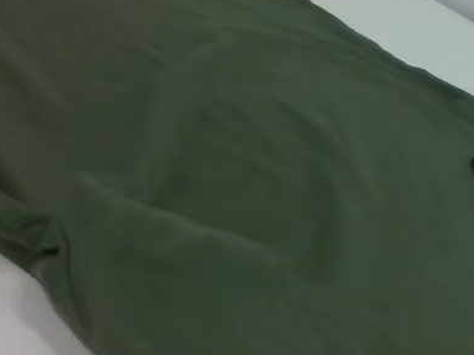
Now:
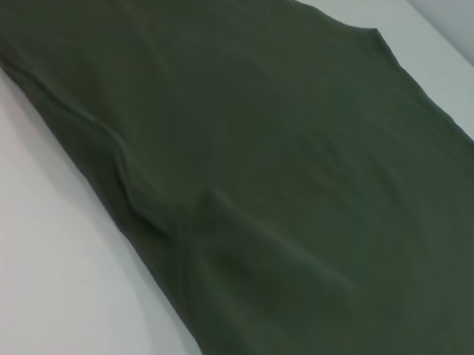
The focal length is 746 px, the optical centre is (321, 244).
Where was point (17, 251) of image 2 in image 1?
out of view
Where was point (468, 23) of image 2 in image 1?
out of view
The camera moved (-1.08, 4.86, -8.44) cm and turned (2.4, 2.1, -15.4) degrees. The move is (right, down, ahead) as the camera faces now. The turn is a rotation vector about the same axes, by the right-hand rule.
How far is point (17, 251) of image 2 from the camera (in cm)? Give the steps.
Match in image 1: out of view, so can't triangulate
Estimated depth ≈ 28.8 cm
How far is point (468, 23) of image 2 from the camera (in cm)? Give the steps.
Match in image 1: out of view, so can't triangulate
Estimated depth ≈ 117.0 cm
